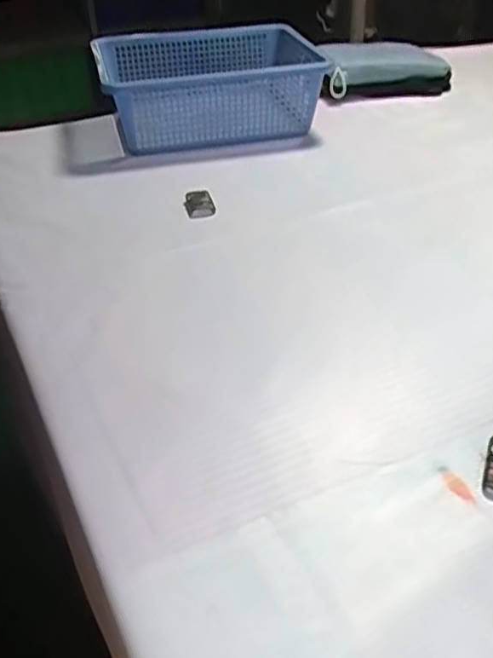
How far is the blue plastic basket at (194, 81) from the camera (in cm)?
88.6
